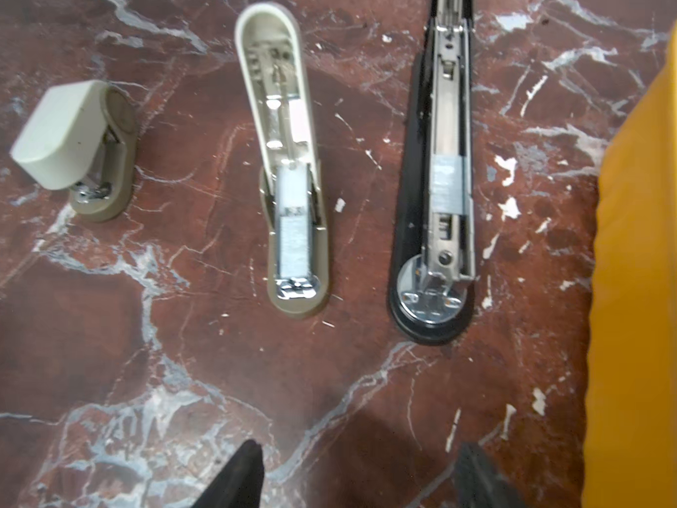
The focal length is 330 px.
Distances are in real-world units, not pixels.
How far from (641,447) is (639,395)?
0.013 meters

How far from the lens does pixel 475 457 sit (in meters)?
0.080

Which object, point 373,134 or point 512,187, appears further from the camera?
point 373,134

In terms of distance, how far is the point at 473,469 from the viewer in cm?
7.7

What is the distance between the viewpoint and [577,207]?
154 mm

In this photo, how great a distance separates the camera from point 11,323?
165mm

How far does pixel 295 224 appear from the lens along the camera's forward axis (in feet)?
0.479

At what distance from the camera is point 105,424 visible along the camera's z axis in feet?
0.465

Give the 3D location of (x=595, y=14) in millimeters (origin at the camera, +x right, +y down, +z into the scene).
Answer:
(156, -136, 199)

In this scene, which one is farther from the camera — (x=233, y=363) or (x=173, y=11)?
(x=173, y=11)

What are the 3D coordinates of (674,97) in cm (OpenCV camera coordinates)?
(9.9, -4.3, 9.4)

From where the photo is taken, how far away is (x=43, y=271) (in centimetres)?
17.4

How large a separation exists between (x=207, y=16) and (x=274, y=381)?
0.230m

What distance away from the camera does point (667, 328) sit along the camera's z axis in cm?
8.1

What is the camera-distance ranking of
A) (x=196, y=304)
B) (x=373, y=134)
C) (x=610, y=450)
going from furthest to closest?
(x=373, y=134), (x=196, y=304), (x=610, y=450)

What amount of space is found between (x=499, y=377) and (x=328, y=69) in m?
0.182

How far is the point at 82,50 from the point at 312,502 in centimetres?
29.0

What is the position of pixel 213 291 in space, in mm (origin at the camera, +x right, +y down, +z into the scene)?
(-58, 17, 159)

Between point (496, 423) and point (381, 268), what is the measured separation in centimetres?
7.5

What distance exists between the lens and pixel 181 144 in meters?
0.195

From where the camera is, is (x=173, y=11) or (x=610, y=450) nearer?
(x=610, y=450)

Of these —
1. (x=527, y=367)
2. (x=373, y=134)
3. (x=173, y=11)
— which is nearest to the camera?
(x=527, y=367)

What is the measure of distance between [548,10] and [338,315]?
8.61 inches
